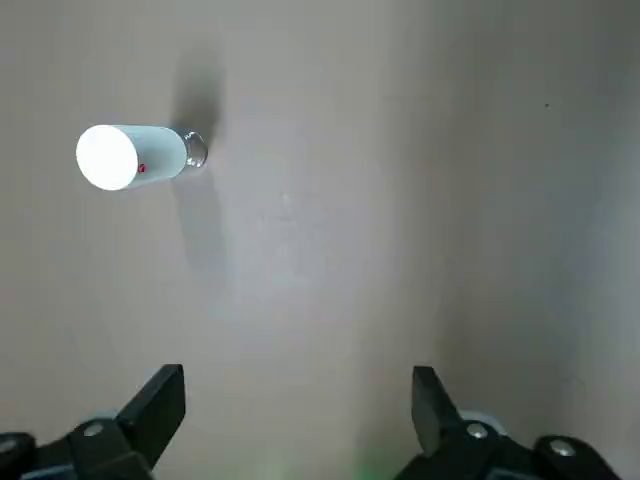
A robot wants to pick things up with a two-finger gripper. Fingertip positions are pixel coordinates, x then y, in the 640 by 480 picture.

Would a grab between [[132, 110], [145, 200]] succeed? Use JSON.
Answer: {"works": true}

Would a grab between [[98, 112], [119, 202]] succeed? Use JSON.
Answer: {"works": true}

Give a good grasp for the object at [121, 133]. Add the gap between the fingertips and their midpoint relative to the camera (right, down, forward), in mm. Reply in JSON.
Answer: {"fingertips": [[116, 114], [132, 197]], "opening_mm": 80, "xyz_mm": [-194, -87, 379]}

